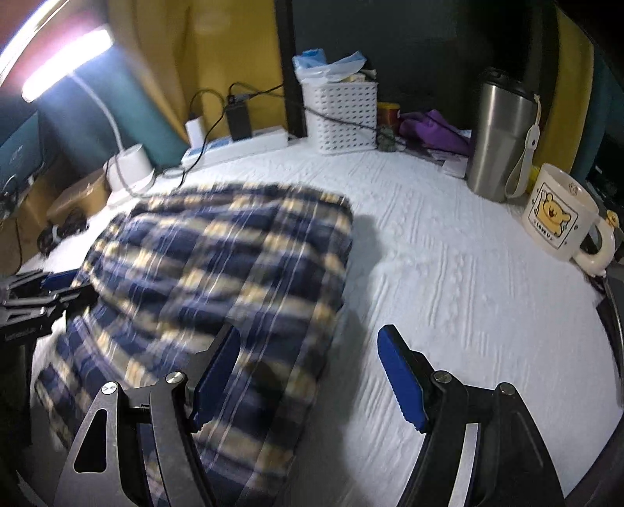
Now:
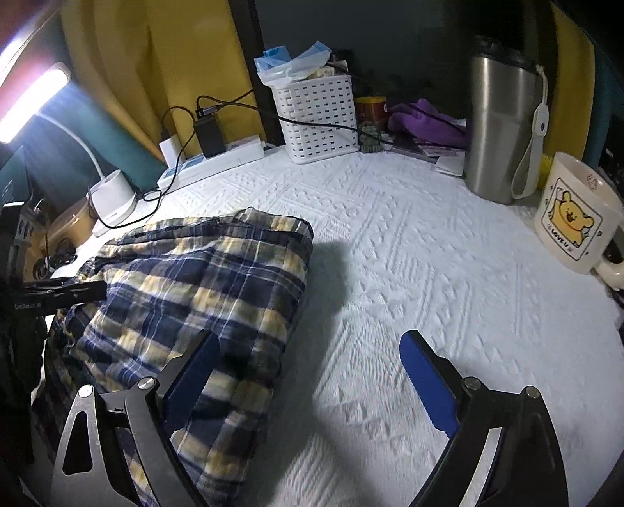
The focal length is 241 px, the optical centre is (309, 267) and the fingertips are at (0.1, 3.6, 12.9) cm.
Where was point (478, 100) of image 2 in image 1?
[484, 118]
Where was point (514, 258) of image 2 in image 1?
[506, 244]
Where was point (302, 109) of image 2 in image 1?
[333, 107]
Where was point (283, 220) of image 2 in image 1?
[331, 194]
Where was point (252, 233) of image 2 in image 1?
[308, 200]
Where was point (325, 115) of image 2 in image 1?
[352, 115]
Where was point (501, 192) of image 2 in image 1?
[496, 193]
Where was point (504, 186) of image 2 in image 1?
[499, 188]
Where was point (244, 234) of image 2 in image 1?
[300, 200]
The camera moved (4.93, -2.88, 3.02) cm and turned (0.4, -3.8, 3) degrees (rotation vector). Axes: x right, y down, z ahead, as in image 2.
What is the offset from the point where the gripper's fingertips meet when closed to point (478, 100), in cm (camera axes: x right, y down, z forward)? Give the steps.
Same point in image 1: (484, 118)
Lens distortion: too large to triangulate
Depth ≈ 13.7 cm
Right of the camera ≈ 15.5 cm
Down from the camera ≈ -15.2 cm
From the fingertips = (right, down, depth) - fingertips = (15.5, -15.2, 13.7) - (0.1, 3.6, 12.9) = (15.4, -18.8, 0.8) cm
Between the fingers? no
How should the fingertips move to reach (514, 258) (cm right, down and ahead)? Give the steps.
Same point in image 1: (506, 244)
Lens distortion: too large to triangulate
Depth ≈ 14.9 cm
Right of the camera ≈ 17.5 cm
Down from the camera ≈ -0.8 cm
From the fingertips = (right, down, depth) - fingertips = (17.5, -0.8, 14.9) - (0.1, 3.6, 12.9) = (17.4, -4.4, 2.0) cm
Between the fingers? no
